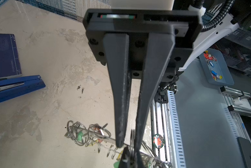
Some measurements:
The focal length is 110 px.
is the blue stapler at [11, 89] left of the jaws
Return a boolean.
true
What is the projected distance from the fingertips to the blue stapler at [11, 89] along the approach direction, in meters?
0.232 m
